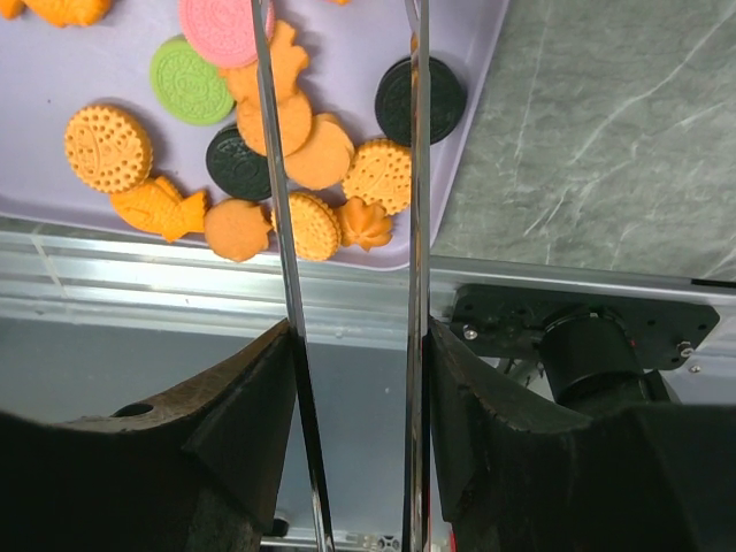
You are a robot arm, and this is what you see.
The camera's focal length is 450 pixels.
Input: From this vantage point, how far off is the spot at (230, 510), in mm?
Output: 81 mm.
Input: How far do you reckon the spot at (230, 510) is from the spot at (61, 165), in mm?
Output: 281 mm.
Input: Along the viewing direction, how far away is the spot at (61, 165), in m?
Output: 0.277 m.
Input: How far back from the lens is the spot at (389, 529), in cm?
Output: 63.3 cm.
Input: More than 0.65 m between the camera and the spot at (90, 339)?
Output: No.
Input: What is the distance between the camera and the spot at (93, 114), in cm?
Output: 24.5 cm.
